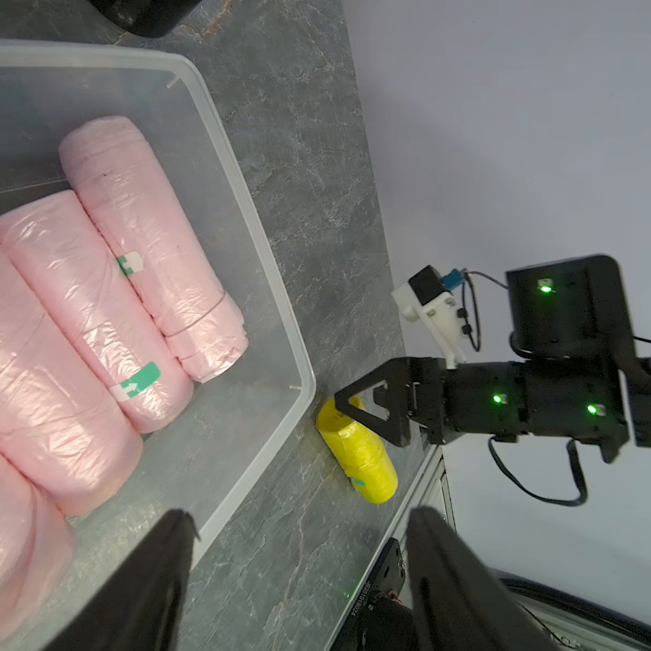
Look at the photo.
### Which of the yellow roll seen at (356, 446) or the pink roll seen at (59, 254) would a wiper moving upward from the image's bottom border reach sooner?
The yellow roll.

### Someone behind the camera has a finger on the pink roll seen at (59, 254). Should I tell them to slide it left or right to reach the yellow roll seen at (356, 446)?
Right.

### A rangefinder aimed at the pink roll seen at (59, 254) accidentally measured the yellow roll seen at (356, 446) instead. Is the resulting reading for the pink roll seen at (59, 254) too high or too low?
Too high.

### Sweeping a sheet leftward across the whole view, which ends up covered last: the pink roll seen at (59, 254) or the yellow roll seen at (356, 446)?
The pink roll.

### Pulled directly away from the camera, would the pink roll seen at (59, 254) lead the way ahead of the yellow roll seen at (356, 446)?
No.

